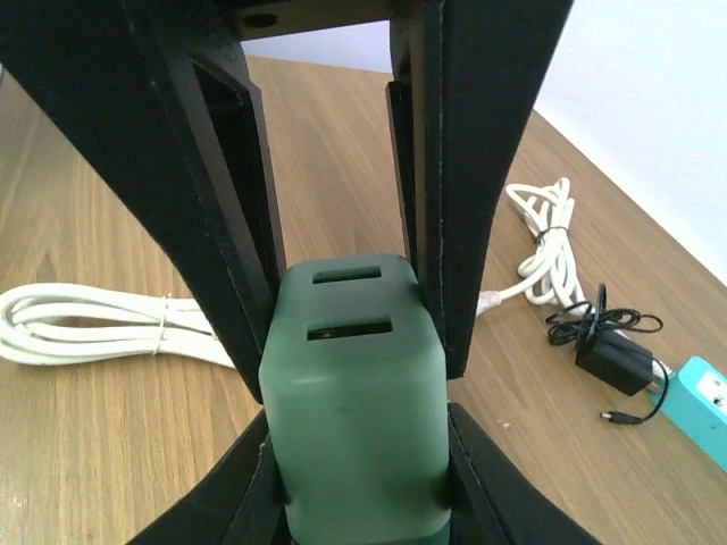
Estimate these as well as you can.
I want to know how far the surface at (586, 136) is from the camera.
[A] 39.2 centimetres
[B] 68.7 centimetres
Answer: B
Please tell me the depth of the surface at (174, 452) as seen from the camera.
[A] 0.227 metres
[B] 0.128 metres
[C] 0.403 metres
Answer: A
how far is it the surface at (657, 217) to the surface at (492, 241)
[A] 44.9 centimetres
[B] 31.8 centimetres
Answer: B
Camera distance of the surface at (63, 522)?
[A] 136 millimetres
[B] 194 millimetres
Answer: B
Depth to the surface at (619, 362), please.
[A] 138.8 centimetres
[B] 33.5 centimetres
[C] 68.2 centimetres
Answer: B
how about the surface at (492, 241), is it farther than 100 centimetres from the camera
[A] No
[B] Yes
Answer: A
